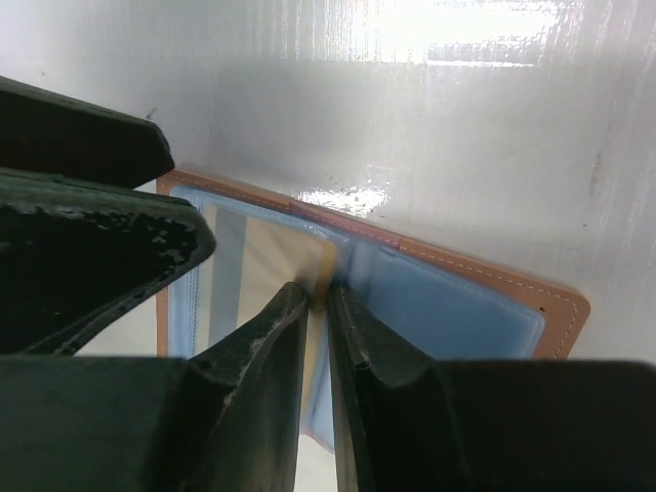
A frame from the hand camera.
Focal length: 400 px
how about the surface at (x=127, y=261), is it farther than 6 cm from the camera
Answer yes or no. Yes
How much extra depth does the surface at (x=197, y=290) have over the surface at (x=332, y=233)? 2.9 cm
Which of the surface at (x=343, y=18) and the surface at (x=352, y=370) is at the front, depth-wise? The surface at (x=352, y=370)
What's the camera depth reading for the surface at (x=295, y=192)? 14.4 cm
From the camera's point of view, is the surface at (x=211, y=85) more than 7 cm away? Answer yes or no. Yes
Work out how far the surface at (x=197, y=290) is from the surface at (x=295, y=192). 6.3 cm
